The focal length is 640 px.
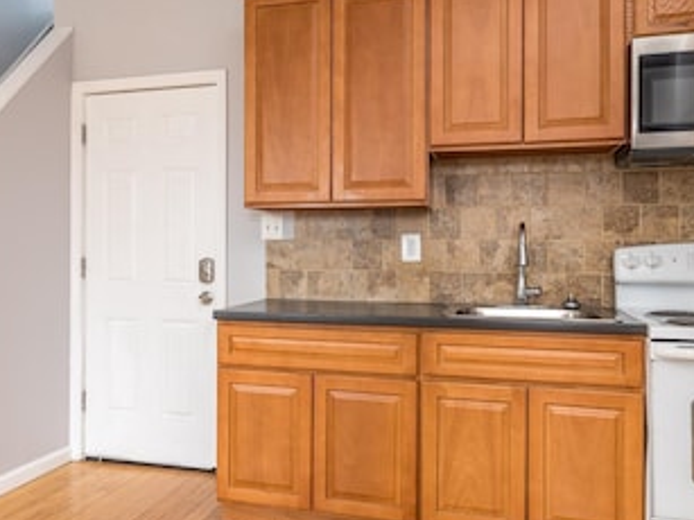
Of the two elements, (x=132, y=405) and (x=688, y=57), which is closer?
(x=688, y=57)

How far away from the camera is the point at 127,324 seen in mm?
3362

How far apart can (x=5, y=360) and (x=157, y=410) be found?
0.78 m

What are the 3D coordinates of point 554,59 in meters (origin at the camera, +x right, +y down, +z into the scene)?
(0.79, -0.78, 2.48)

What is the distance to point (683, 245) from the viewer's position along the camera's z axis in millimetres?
2661

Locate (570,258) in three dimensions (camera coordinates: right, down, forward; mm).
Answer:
(944, -14, 2812)

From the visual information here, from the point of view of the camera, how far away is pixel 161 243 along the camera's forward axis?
3289 mm

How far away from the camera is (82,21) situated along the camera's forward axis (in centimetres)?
339

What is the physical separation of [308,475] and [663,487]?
1.23 metres

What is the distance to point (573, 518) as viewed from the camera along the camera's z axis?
2.32 meters

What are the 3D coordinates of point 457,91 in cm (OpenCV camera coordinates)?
(44, -68, 258)

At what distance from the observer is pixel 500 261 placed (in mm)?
2881

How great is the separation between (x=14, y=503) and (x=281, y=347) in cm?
145

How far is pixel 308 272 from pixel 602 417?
1.42 m

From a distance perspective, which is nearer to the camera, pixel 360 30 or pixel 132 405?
pixel 360 30

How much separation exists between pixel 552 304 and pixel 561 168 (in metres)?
0.58

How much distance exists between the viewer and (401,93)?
2616 millimetres

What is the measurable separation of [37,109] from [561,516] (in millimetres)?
2927

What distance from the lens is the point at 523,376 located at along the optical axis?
234 cm

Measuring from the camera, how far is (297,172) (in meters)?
2.76
